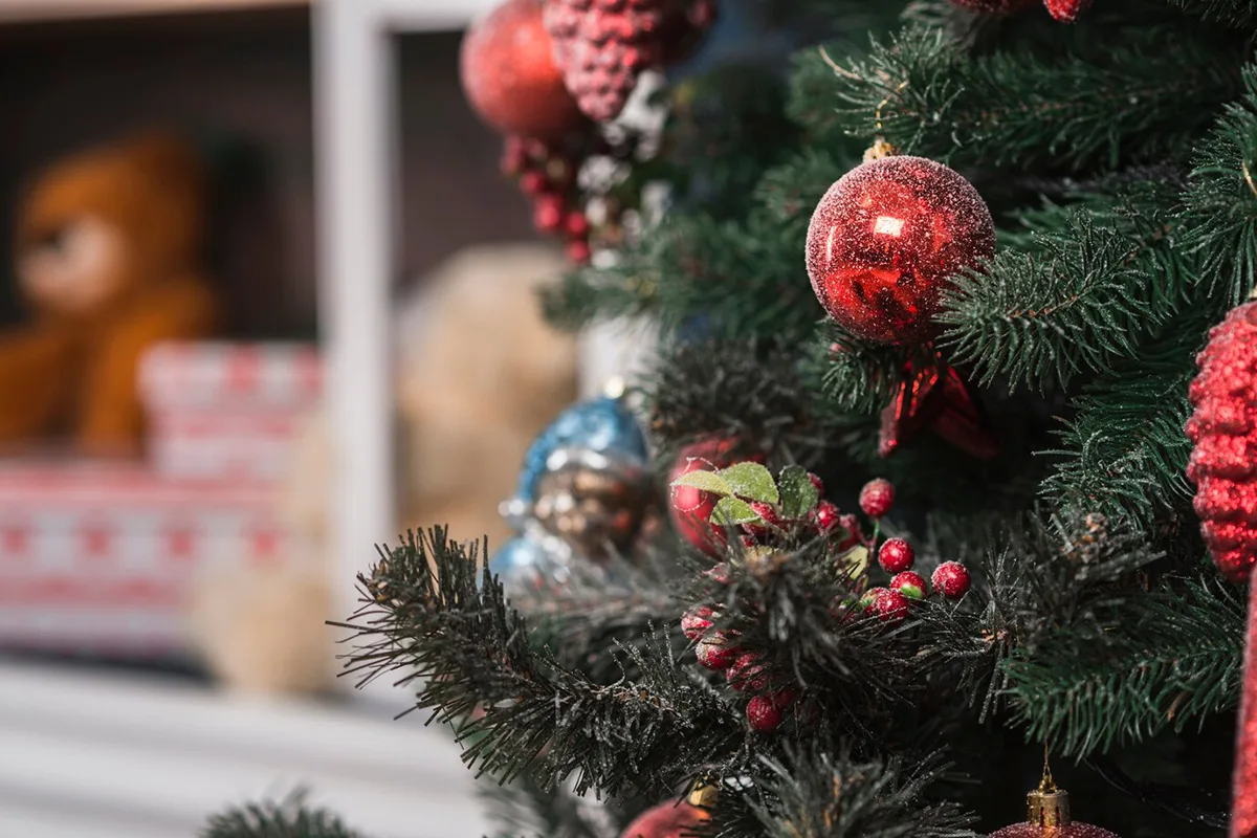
<question>Estimate the physical length of the blurred teddy bear at (442, 459) from the picture.</question>
<answer>0.38 m</answer>
<question>Which of the blue glass ornament at (583, 434) and the blurred teddy bear at (442, 459) is the camera farther from?</question>
<answer>the blurred teddy bear</answer>
<question>The blue glass ornament at (583, 434) and the red and white striped gift box at (232, 376): distance?</question>
<answer>0.77 m</answer>
